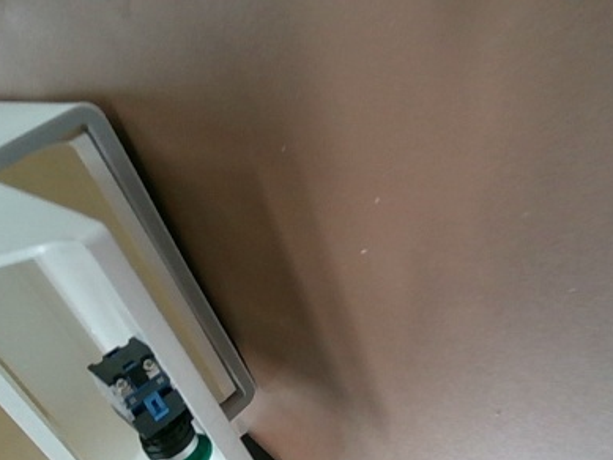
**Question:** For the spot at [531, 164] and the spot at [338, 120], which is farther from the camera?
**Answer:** the spot at [338, 120]

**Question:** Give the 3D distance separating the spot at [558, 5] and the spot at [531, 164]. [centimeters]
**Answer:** about 4.7 centimeters

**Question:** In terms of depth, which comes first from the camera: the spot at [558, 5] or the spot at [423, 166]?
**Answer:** the spot at [558, 5]

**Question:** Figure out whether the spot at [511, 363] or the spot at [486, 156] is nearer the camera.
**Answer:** the spot at [486, 156]

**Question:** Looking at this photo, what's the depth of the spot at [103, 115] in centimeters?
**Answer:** about 41.4 centimeters

